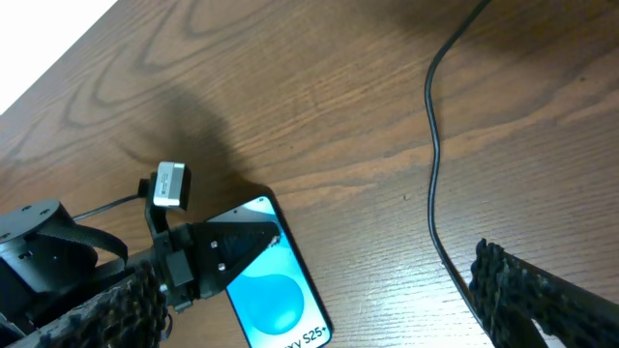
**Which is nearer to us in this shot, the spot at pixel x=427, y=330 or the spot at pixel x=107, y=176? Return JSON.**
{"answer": "spot at pixel x=427, y=330"}

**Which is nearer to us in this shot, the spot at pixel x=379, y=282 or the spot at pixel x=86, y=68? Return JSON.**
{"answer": "spot at pixel x=379, y=282"}

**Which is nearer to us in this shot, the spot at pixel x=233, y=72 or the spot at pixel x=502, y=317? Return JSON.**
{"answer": "spot at pixel x=502, y=317"}

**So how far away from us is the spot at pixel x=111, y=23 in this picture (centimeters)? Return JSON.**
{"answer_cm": 43.8}

